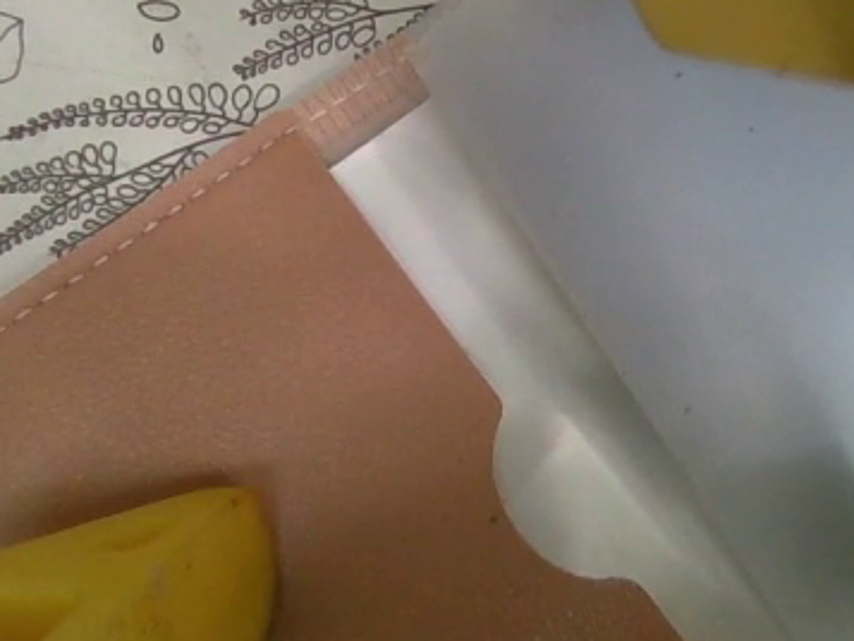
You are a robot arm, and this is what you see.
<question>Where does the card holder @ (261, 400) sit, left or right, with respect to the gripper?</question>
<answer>left</answer>
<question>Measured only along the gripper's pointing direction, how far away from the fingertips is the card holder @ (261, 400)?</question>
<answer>0.011 m</answer>
